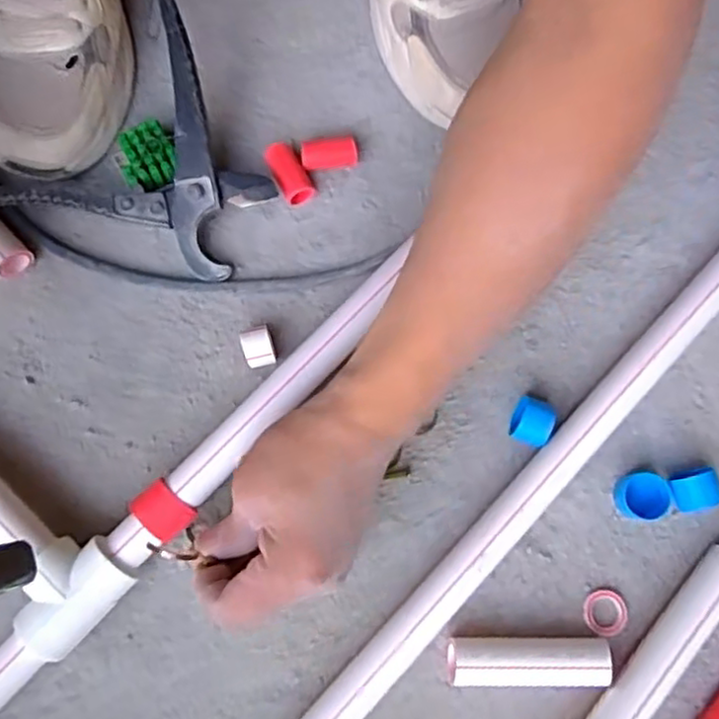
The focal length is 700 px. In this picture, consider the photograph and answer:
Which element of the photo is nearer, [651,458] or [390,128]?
[651,458]

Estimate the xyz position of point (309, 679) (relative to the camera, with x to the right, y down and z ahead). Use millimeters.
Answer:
(-29, 185, 404)

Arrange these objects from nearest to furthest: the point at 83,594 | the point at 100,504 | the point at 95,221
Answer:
1. the point at 83,594
2. the point at 100,504
3. the point at 95,221

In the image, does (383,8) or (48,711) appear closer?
(48,711)

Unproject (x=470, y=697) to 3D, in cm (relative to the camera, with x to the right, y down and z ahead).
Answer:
(6.5, 19.7, 40.6)

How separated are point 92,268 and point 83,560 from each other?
0.618 feet

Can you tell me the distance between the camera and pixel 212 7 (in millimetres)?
519

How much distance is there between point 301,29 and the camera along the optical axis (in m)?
0.513

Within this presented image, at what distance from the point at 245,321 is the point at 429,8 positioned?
0.235 metres

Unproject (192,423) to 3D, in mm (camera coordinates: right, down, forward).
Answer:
(-107, 41, 443)

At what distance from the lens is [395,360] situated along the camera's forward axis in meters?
0.342

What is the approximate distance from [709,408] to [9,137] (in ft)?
1.585

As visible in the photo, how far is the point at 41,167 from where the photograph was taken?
458mm

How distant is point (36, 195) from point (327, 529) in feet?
0.961

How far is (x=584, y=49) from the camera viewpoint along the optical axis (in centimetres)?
27.1

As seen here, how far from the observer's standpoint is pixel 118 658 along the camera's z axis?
40.8cm

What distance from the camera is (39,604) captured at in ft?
1.282

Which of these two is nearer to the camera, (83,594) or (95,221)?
(83,594)

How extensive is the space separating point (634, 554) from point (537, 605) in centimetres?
6.8

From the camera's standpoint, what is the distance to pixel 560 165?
0.298 metres

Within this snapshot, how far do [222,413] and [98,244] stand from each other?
14.6 centimetres

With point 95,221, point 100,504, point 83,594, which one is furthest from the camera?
point 95,221

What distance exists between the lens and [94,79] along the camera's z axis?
45.2cm
